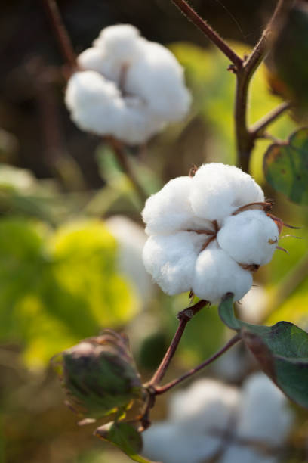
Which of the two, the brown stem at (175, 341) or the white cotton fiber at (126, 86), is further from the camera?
the white cotton fiber
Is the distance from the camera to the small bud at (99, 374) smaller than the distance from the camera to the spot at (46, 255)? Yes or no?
yes
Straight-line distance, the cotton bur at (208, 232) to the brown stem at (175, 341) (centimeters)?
roughly 5.5cm
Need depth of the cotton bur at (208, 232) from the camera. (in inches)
roughly 16.5in
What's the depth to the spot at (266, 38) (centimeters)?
roughly 43.4cm
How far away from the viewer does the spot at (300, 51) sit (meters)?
roughly 0.430m
